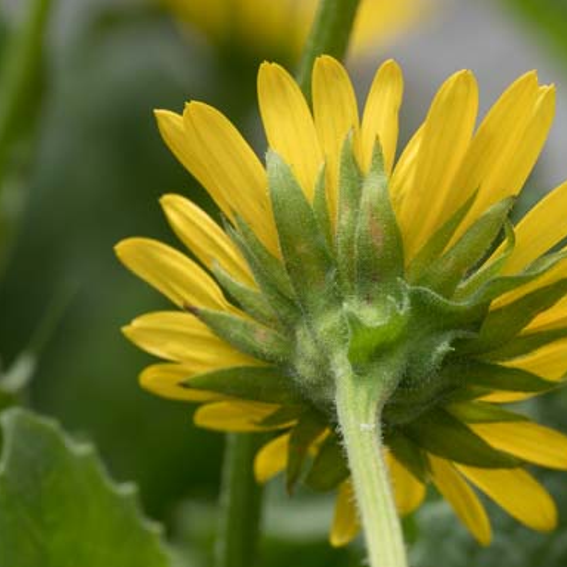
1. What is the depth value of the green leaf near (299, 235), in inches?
8.9 inches
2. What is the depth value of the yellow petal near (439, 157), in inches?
8.7 inches
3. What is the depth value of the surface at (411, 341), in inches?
8.8 inches
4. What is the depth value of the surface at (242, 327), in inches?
8.9 inches
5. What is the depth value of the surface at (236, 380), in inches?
9.0 inches
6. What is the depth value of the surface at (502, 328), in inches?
8.9 inches
